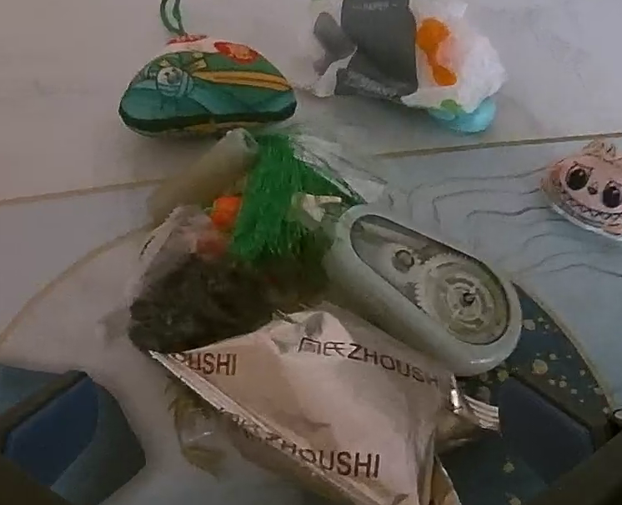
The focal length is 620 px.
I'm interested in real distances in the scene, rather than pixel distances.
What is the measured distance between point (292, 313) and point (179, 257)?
4.6 centimetres

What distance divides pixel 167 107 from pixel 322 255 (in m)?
0.102

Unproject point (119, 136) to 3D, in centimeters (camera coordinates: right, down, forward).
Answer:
(-9.2, -5.5, 28.6)

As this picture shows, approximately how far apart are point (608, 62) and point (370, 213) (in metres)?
0.272

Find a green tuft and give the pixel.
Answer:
[278,197]

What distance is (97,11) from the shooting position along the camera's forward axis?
1.180 ft

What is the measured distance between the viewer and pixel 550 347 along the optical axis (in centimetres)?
23.2

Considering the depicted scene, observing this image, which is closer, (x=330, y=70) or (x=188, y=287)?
(x=188, y=287)

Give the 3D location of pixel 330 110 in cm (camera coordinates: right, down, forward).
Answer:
(1.0, -7.2, 31.2)

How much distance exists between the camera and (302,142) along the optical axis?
25.4 centimetres

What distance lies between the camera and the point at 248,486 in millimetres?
189

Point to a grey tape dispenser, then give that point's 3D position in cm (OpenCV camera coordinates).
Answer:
[432,289], at (4.2, 1.3, 21.6)

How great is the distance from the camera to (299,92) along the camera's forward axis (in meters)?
0.320

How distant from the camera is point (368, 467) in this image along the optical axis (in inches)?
5.76

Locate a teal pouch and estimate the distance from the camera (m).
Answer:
[207,85], 0.263 m

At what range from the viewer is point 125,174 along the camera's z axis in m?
0.271

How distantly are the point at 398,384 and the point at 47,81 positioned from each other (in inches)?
10.06

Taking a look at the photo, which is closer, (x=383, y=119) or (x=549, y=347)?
(x=549, y=347)

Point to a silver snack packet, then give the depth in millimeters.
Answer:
(332, 414), 156 millimeters

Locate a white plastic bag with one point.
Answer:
[403,39]

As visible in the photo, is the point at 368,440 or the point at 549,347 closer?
the point at 368,440

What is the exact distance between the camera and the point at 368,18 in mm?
287
